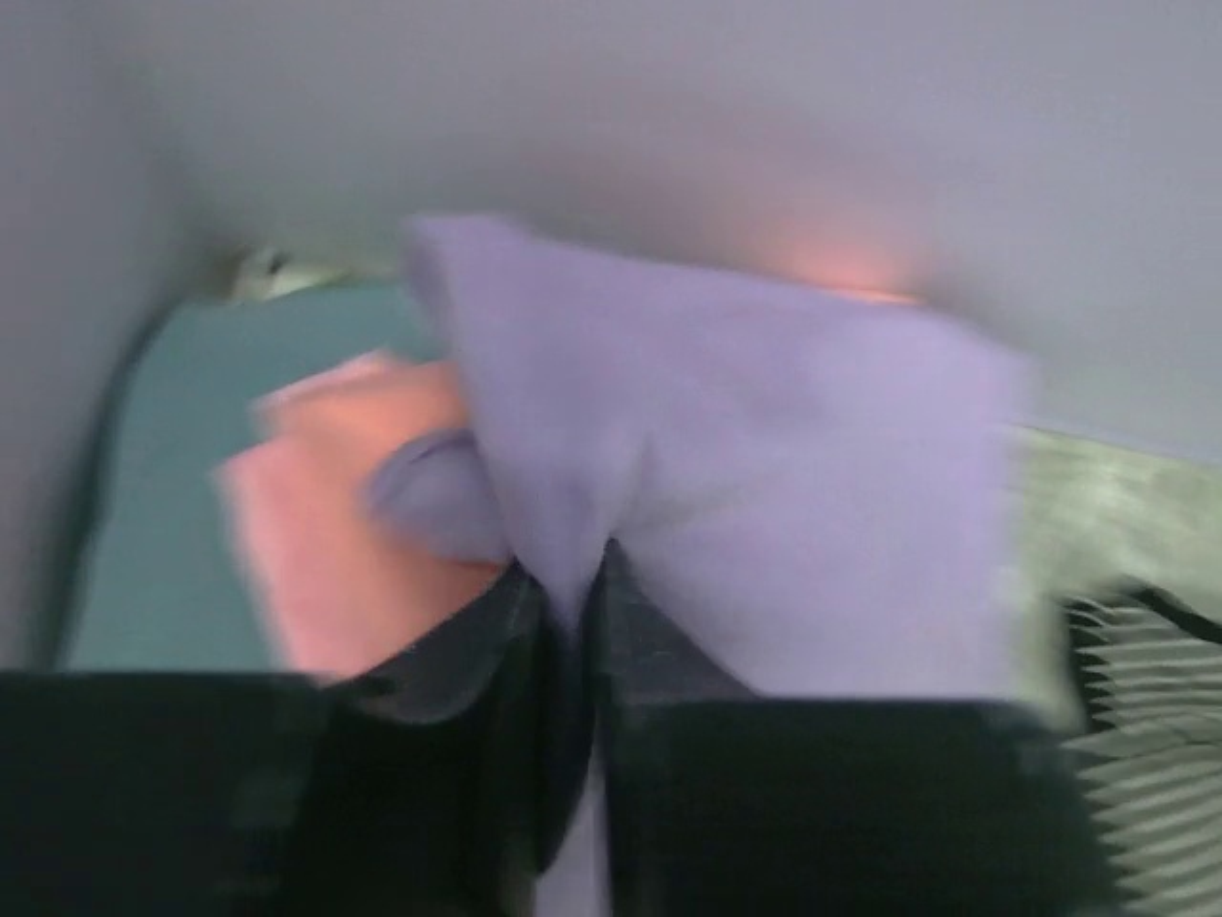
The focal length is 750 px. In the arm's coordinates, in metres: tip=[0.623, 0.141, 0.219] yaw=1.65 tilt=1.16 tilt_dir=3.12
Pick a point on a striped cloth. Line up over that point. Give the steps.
Striped cloth: at (1142, 650)
Spot straight below the gripper: (578, 552)
Offset right in the image ≈ 0.337 m
Offset up in the image ≈ -0.012 m
Image right, in the arm's axes = (cos(yaw), sin(yaw)) = (cos(1.65), sin(1.65)) = (-0.079, 0.997)
Image up, in the arm's axes = (-sin(yaw), cos(yaw)) = (-0.997, -0.079)
Move = offset right × image right + offset up × image up = 0.337 × (-0.079, 0.997) + (-0.012) × (-0.997, -0.079) = (-0.015, 0.337) m
Goal = tip + move = (0.623, 0.141) + (-0.015, 0.337) = (0.608, 0.478) m
Distance to move = √((-0.015)² + 0.337²) = 0.337 m
Already lined up (within 0.02 m)? 0.337 ≥ 0.02, so no
